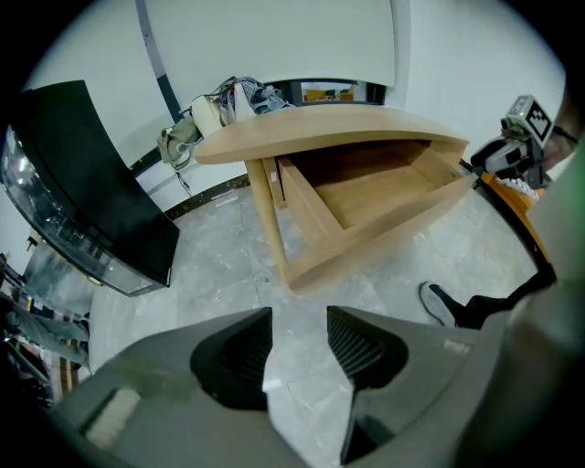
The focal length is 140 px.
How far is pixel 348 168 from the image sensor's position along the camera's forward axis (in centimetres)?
26.3

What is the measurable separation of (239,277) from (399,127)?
0.639 metres

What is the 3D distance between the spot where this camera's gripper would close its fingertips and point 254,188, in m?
0.200

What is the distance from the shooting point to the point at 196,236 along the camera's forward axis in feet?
2.287

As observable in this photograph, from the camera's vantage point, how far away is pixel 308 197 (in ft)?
0.471

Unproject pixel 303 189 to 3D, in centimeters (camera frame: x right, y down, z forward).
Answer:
(0.8, -5.4, 15.1)

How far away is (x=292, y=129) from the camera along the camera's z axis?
0.163m

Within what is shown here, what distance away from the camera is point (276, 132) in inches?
6.30

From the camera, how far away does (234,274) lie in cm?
53.0

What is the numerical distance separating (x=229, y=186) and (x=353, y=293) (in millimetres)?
939

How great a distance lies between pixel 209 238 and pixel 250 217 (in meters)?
0.252

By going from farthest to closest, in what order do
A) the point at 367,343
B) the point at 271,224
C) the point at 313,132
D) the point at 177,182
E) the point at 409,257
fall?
the point at 177,182 > the point at 409,257 > the point at 271,224 > the point at 313,132 > the point at 367,343

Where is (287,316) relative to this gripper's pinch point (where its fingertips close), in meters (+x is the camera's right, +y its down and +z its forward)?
(-0.035, 0.209, 0.308)

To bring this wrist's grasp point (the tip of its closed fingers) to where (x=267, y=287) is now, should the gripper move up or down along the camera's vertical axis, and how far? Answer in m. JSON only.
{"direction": "down", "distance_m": 0.132}

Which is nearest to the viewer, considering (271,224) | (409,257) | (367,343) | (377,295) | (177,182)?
(367,343)

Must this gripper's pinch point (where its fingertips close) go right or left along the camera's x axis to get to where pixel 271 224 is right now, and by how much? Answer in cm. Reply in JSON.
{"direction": "left", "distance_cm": 5.8}

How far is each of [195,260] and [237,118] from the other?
767 millimetres

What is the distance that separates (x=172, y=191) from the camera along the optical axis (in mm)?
699

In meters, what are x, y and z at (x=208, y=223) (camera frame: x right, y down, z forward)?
(-0.518, -0.083, 0.743)

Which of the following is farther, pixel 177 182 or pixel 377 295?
pixel 177 182

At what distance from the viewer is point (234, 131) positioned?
24.6 centimetres

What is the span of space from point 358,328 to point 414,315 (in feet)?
1.714

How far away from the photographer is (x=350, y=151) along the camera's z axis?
11.85 inches

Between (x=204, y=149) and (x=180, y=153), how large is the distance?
2.210 ft

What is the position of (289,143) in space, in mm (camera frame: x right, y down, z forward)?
(-7, -102, 132)

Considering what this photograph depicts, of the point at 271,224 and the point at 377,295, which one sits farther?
the point at 377,295

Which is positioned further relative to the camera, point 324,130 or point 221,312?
point 221,312
